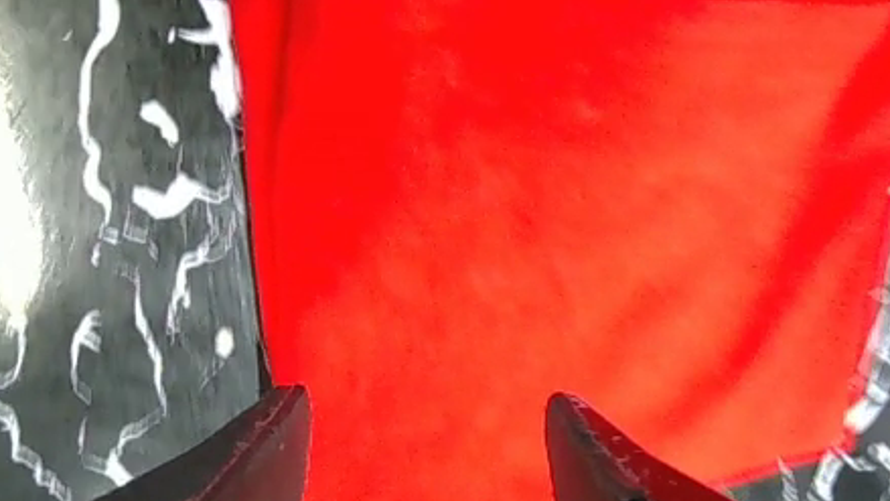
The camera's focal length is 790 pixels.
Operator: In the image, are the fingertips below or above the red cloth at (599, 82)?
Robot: below
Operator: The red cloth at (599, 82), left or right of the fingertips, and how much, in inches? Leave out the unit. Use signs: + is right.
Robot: +1.7
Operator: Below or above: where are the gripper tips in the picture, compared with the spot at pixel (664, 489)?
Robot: above
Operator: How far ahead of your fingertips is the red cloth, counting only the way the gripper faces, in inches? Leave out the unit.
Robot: 3.7
